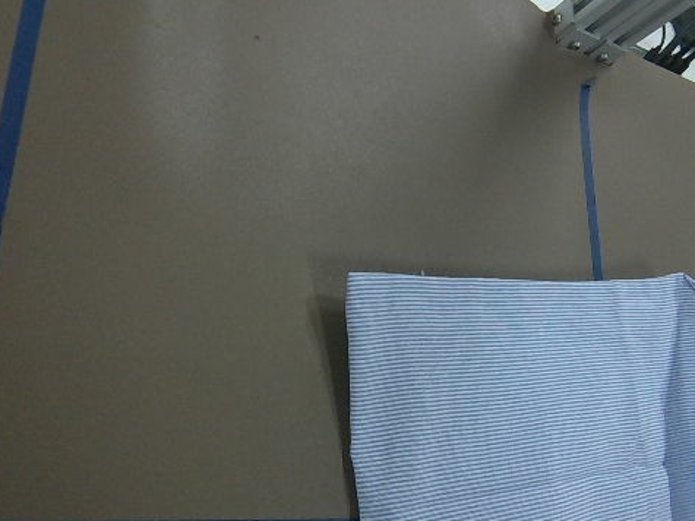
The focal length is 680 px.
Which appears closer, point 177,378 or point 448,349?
point 177,378

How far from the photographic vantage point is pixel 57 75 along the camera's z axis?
361 mm

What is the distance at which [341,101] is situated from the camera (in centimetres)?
44.1

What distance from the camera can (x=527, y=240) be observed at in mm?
481

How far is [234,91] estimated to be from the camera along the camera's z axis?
40.7 cm

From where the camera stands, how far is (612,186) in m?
0.543

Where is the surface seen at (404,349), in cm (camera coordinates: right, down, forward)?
(3.4, 5.3, 40.4)

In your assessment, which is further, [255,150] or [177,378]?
[255,150]

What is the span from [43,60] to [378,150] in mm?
196

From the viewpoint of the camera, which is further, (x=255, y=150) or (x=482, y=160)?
(x=482, y=160)

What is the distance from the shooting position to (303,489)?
13.94 inches

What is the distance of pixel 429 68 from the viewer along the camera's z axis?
486 mm

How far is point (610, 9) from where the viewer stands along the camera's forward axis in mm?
516

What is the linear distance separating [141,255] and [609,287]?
1.108 ft

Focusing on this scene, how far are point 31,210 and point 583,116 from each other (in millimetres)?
415

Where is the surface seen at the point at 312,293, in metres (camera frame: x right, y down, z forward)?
(-0.020, 0.019, 0.390)

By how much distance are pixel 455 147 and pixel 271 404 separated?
226mm

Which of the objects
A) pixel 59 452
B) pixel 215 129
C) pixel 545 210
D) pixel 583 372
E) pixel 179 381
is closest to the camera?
pixel 59 452

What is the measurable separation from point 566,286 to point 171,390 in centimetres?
28.7

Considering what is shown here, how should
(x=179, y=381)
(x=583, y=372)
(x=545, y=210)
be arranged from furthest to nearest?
(x=545, y=210), (x=583, y=372), (x=179, y=381)

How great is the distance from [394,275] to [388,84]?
0.137m

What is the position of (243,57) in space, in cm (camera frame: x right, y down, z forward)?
(-6.2, -12.1, 41.6)

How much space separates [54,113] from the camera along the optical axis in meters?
0.355
